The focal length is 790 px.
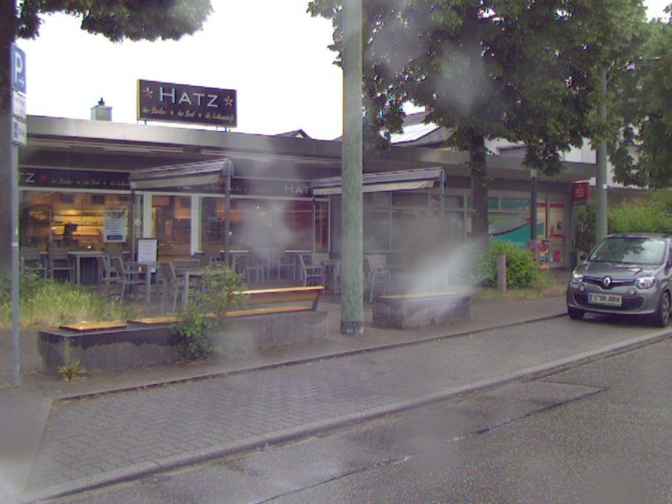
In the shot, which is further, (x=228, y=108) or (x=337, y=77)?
(x=228, y=108)

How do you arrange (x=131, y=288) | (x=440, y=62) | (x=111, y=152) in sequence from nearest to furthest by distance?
(x=131, y=288)
(x=440, y=62)
(x=111, y=152)

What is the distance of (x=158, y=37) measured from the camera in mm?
13173

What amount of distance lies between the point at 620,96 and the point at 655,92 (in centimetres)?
276

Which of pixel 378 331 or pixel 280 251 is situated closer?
pixel 378 331

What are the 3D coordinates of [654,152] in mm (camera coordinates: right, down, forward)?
(9887, -2997, 24827)

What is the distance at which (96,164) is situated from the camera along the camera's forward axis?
20197 millimetres

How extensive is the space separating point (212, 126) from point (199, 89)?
1.15 meters

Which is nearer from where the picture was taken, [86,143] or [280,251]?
[86,143]

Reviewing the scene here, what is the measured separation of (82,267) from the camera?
1998 centimetres

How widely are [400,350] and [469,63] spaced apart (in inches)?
412

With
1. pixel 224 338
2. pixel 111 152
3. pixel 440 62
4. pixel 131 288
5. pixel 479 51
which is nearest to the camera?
pixel 224 338

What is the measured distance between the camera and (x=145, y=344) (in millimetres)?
8739

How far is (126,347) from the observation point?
848 centimetres

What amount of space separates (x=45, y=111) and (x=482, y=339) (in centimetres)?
1198

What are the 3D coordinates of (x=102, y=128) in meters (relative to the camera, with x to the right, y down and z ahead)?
(-5.64, -2.88, 18.71)

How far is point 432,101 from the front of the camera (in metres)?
19.9

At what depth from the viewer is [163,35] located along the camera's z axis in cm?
1324

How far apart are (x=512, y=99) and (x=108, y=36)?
31.9 feet

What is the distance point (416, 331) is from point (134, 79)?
1150 centimetres

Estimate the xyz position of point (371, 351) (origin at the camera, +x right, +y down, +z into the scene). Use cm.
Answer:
(44, 119, 992)

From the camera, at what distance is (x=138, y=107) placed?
19462 millimetres

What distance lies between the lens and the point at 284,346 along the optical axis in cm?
1003
